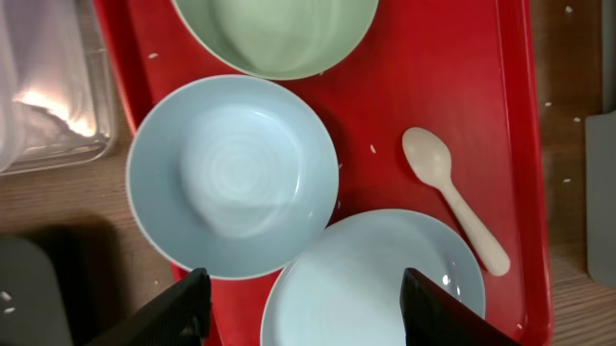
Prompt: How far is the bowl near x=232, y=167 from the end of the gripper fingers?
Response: Roughly 14.3 centimeters

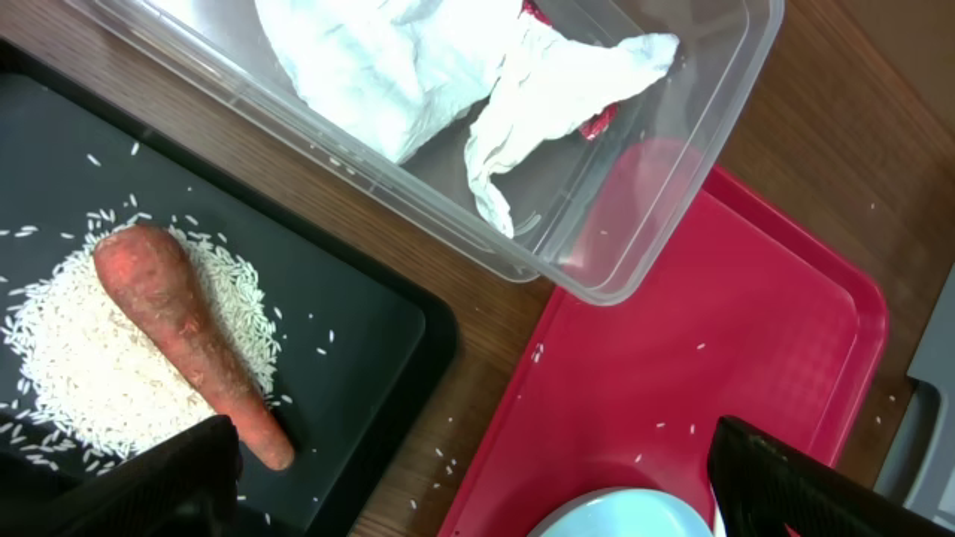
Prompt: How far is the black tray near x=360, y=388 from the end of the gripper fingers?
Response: Roughly 20.8 centimeters

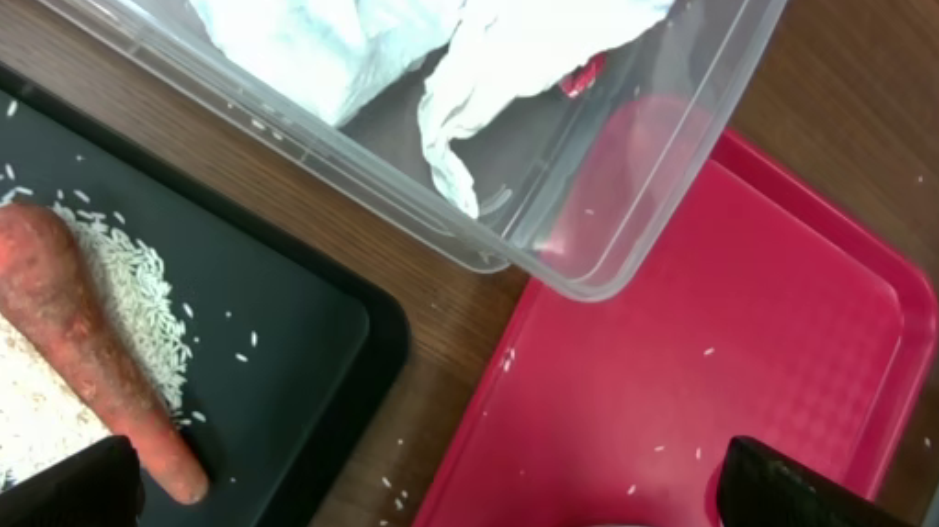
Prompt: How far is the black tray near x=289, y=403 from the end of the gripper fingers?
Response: Roughly 20.8 centimeters

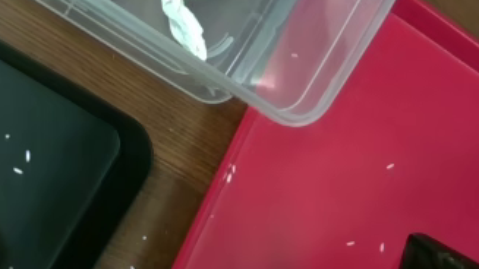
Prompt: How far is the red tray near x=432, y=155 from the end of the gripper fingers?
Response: Roughly 34.6 centimeters

